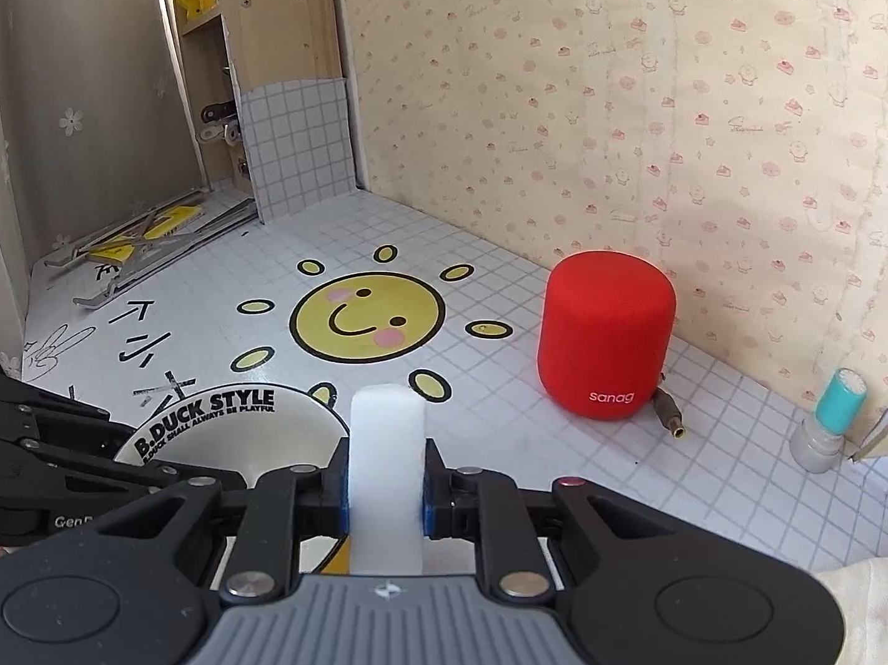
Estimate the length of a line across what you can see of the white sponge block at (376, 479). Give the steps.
Actual size ~ 1.7 cm
Edges: (348, 479), (423, 480)
Size in pixels = sqrt((423 - 348)**2 + (480 - 479)**2) = 75 px
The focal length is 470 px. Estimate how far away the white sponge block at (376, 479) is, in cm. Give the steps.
Distance = focal length * actual size / size in pixels = 470 * 1.7 / 75 = 10.7 cm
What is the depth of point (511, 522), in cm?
7.3
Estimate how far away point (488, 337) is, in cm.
33.2
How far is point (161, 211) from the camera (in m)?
0.591
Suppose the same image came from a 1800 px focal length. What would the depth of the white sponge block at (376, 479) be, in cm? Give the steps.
Distance = focal length * actual size / size in pixels = 1800 * 1.7 / 75 = 40.8 cm
